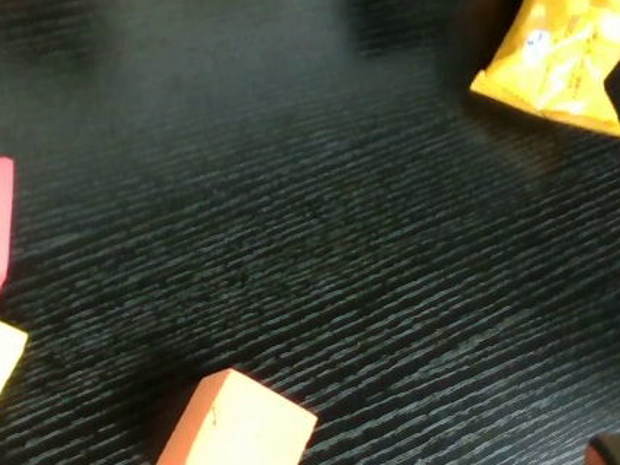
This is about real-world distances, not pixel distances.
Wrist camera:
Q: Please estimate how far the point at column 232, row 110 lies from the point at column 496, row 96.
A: Roughly 13.2 centimeters.
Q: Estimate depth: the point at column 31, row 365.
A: Roughly 30.2 centimeters.
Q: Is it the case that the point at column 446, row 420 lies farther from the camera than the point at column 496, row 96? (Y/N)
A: N.
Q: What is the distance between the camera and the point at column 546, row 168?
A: Roughly 41.8 centimeters.
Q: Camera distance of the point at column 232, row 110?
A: Roughly 36.2 centimeters.
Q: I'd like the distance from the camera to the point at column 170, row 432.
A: Roughly 31.4 centimeters.
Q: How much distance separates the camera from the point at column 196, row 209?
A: Roughly 34.2 centimeters.
